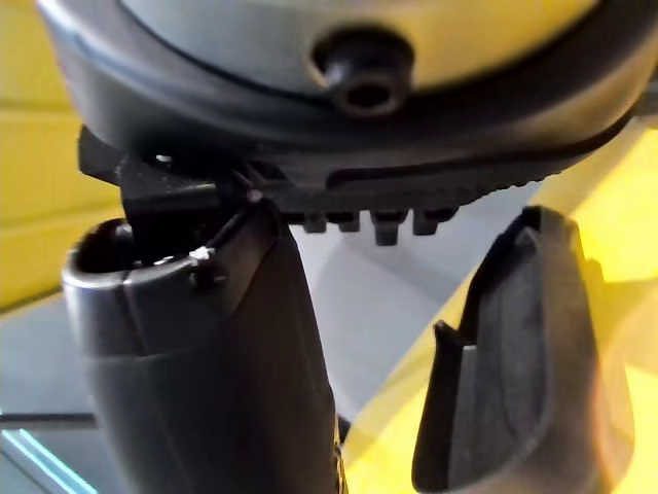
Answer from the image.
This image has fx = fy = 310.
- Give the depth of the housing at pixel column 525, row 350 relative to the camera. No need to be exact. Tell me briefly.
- Depth: 105 mm.
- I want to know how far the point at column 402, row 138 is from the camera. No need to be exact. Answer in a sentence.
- It's about 61 mm away.
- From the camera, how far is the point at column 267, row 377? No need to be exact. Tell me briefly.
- 61 mm or so.
